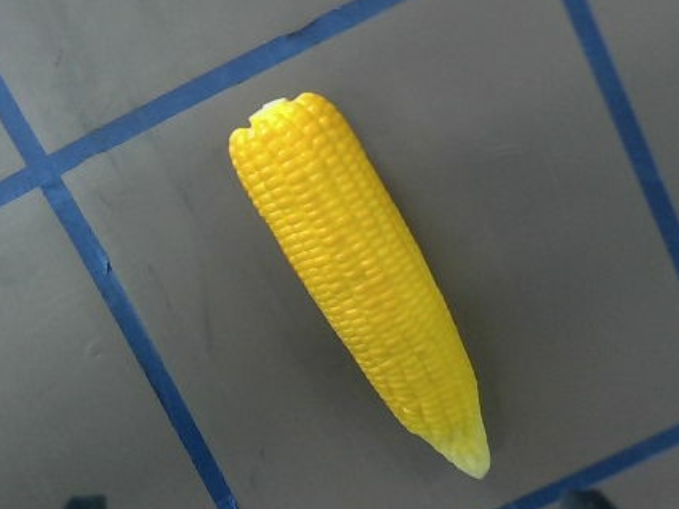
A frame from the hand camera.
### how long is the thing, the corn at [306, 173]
approximately 19.3 centimeters

